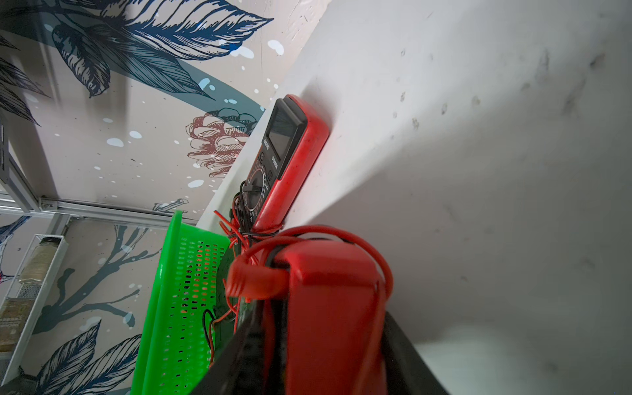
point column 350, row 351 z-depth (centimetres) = 7.2
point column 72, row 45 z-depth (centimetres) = 34.9
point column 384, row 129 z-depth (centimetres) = 16.2
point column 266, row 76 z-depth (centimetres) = 40.4
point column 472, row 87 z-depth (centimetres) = 11.8
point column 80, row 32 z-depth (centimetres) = 33.6
